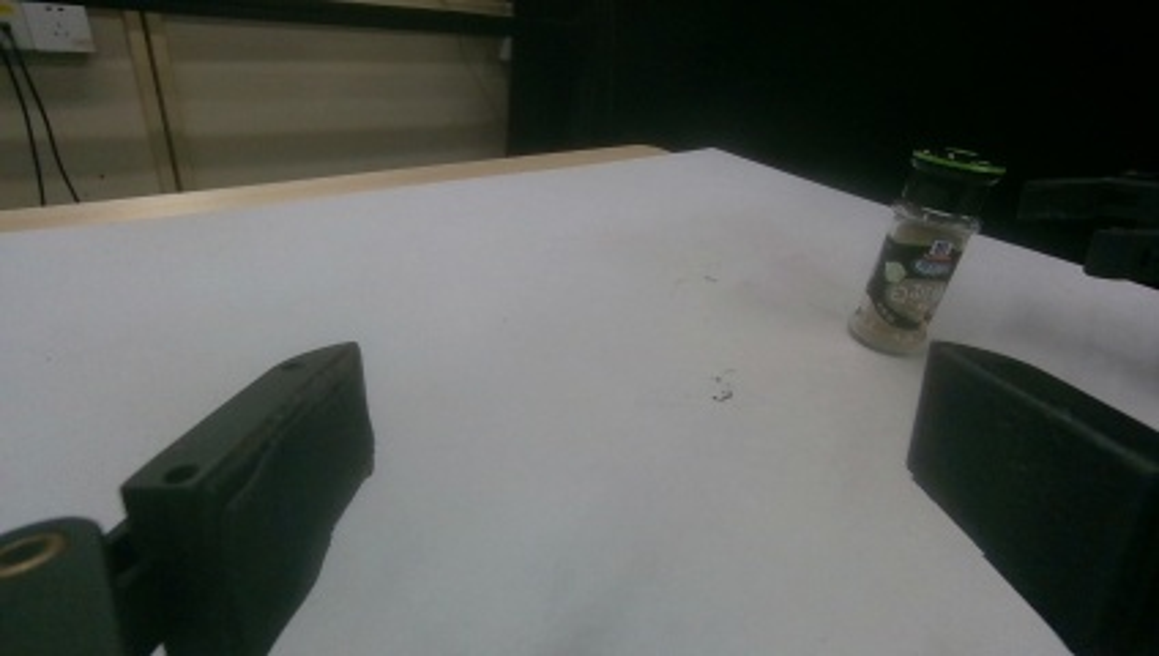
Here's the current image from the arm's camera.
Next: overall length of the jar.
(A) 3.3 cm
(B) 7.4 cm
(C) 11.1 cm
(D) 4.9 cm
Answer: C
